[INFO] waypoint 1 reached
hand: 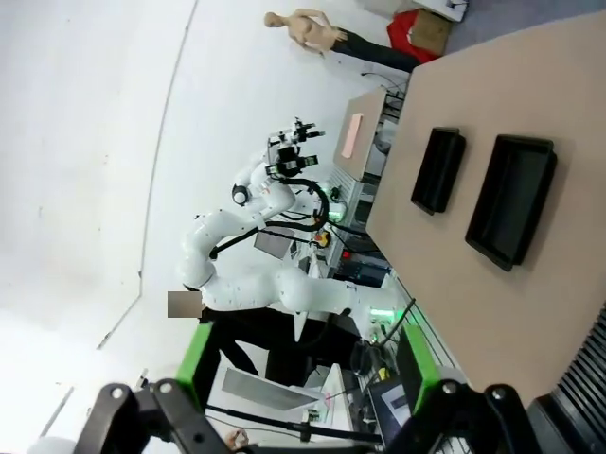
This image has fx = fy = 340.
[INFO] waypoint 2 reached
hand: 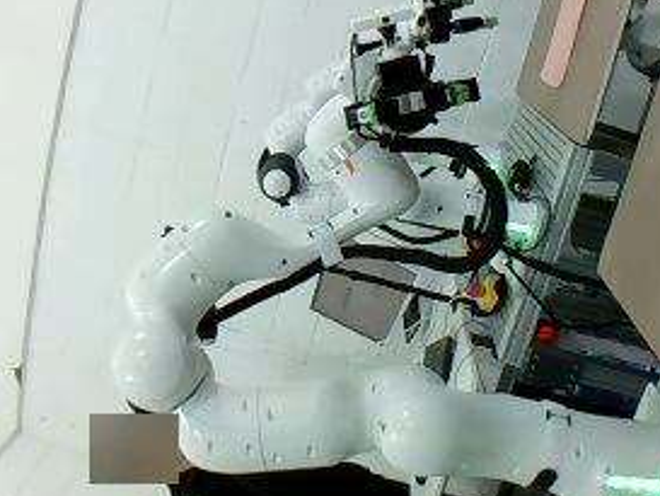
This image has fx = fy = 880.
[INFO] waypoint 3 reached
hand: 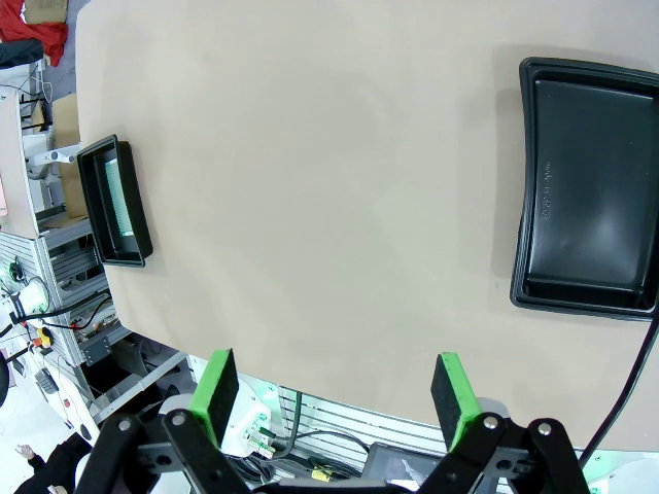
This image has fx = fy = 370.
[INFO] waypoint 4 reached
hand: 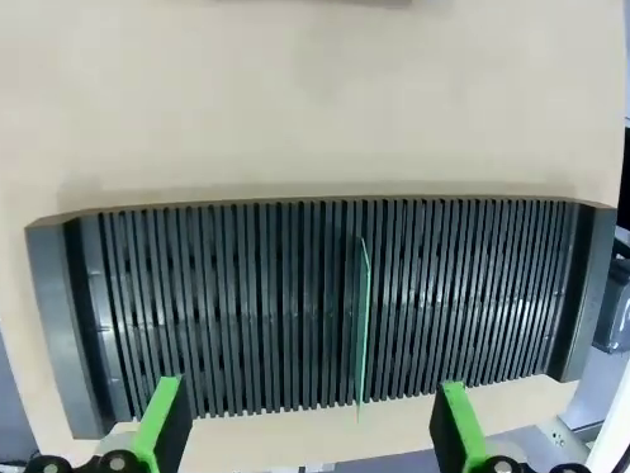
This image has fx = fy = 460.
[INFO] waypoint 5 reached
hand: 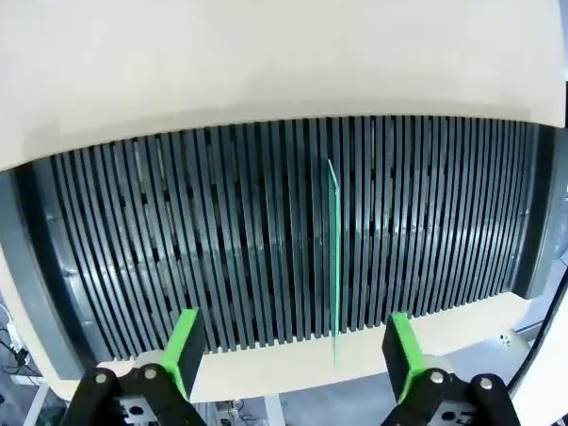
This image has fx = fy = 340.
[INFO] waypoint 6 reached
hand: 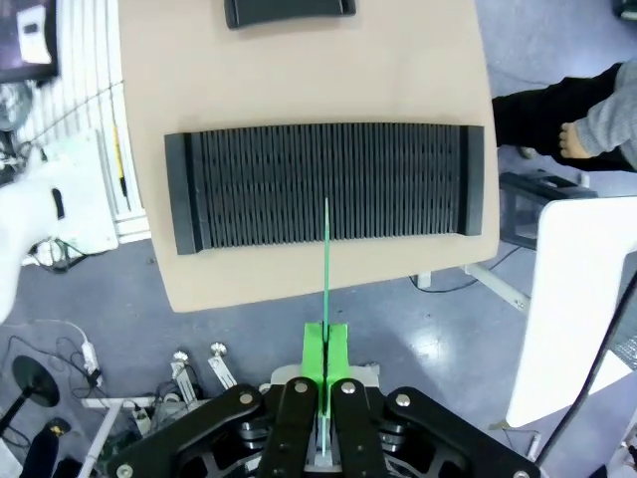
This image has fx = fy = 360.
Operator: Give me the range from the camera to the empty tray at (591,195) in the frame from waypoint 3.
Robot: roughly 0.24 m
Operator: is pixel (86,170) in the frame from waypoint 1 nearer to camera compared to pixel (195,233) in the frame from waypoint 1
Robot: no
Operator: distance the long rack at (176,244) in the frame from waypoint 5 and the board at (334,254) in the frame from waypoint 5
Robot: roughly 0.11 m
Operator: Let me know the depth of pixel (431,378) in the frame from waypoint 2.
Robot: roughly 1.04 m
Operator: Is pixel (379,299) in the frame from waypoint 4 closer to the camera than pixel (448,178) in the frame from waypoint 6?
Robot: yes
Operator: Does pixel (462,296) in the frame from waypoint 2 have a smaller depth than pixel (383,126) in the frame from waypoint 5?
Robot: no
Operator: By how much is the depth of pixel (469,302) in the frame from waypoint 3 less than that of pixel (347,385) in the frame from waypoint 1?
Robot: 0.95 m
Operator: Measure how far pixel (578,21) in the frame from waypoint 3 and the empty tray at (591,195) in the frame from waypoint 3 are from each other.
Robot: roughly 0.14 m
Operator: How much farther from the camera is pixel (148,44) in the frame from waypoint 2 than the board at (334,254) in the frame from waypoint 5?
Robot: 3.27 m
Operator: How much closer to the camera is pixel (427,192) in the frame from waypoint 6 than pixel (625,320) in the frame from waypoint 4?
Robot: 0.54 m
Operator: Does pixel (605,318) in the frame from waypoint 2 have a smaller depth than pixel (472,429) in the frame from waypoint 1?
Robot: no
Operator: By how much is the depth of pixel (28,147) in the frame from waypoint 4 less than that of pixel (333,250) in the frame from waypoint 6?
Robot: 0.29 m
